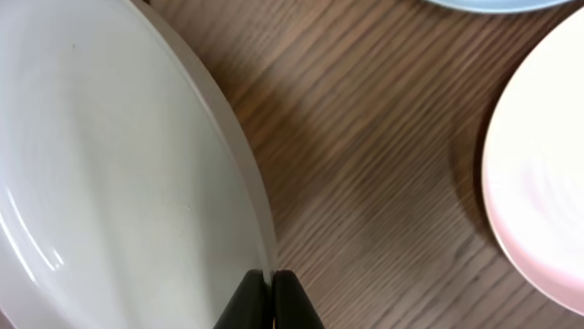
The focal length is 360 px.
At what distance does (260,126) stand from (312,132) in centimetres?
3.2

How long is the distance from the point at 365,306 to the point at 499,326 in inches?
3.25

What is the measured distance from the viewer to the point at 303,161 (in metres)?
0.225

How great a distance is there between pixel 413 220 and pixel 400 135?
54 millimetres

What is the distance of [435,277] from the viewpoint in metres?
0.233

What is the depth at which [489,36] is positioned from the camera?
0.204m

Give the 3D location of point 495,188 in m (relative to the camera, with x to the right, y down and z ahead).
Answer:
(0.115, 0.013, 0.213)

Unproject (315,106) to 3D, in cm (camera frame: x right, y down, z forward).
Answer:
(1.4, -3.5, 21.8)

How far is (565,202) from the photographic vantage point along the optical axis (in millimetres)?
216

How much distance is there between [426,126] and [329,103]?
58 mm

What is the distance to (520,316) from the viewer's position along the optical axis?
0.234m

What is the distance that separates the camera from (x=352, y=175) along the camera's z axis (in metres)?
0.224

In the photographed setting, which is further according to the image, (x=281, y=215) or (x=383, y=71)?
(x=281, y=215)

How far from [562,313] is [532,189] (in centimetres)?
8.3

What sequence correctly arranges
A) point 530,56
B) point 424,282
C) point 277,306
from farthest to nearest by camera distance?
point 424,282, point 530,56, point 277,306

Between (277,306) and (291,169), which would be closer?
(277,306)

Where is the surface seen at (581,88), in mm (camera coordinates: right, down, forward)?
(156, -41, 205)

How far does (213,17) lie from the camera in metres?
0.212

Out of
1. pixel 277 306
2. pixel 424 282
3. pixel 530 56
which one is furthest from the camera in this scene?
pixel 424 282

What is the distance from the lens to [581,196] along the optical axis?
0.707ft

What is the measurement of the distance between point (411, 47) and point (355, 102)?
43mm

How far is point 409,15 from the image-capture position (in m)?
0.205
